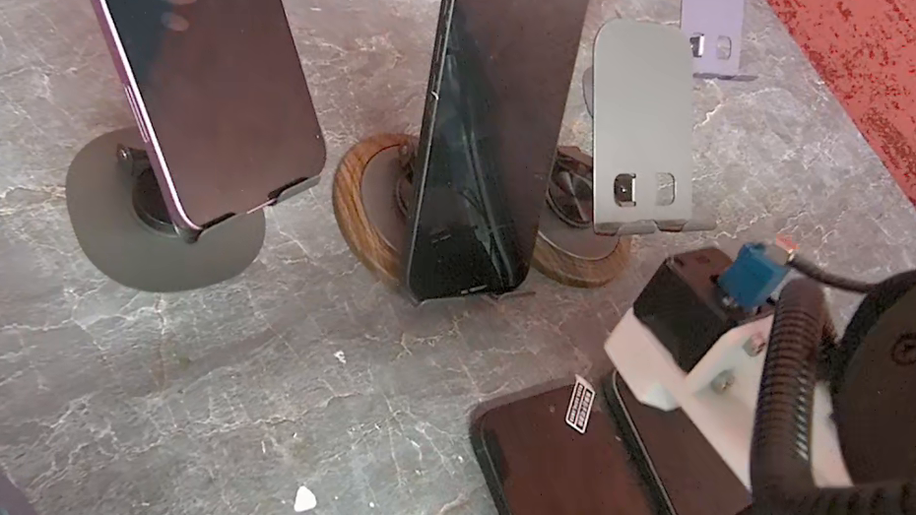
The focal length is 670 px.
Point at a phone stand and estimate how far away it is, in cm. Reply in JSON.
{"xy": [141, 251], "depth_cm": 27.9}
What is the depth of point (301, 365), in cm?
28.2
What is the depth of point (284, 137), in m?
0.255
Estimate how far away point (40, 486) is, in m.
0.224
